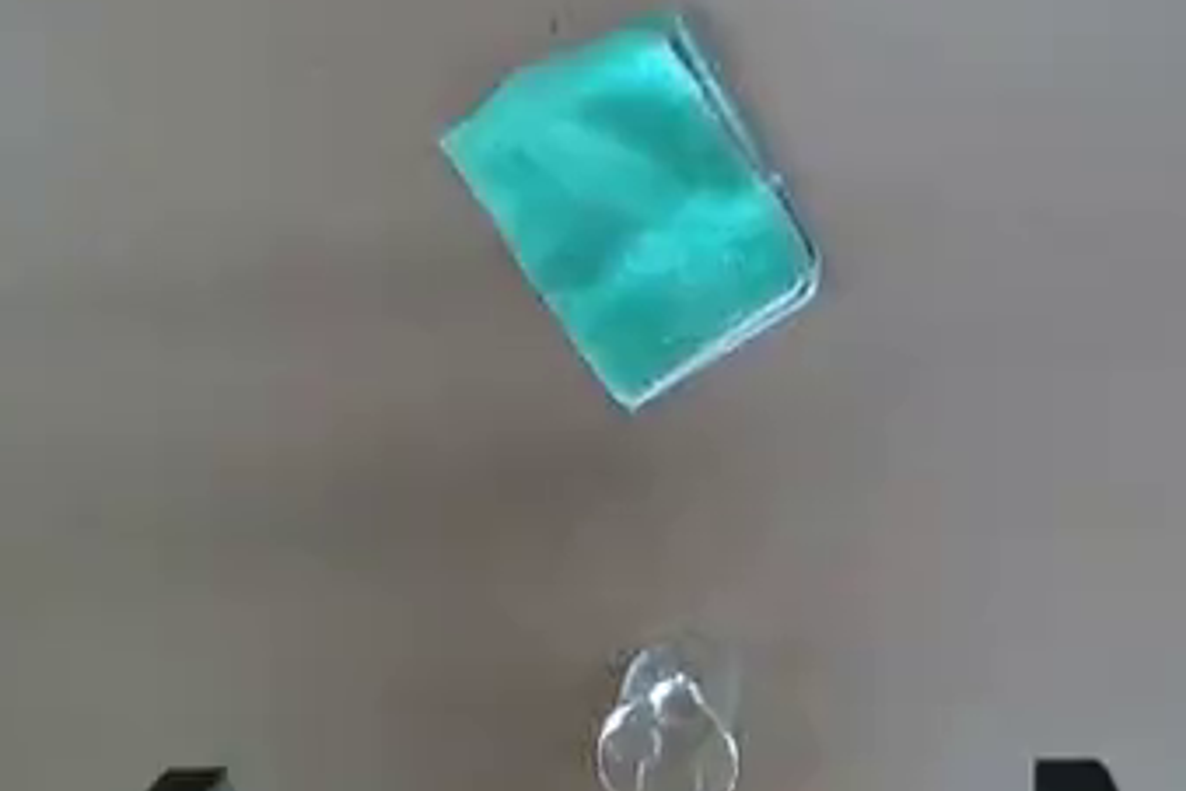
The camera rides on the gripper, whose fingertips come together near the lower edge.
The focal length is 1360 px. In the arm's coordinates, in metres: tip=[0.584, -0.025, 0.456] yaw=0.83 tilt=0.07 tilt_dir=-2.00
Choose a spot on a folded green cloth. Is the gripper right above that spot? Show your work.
Folded green cloth: at (638, 211)
Spot straight below the gripper: (776, 281)
Offset right in the picture ≈ -0.058 m
Offset up in the picture ≈ 0.031 m
Picture right, in the arm's axes = (cos(yaw), sin(yaw)) = (cos(0.83), sin(0.83)) = (0.675, 0.738)
Picture up, in the arm's axes = (-sin(yaw), cos(yaw)) = (-0.738, 0.675)
Move = offset right × picture right + offset up × picture up = -0.058 × (0.675, 0.738) + 0.031 × (-0.738, 0.675) = (-0.062, -0.022) m
Target = tip + move = (0.584, -0.025) + (-0.062, -0.022) = (0.522, -0.047) m
Length of the move = √((-0.062)² + (-0.022)²) = 0.066 m
Lined up (within 0.02 m)? 0.066 ≥ 0.02, so no
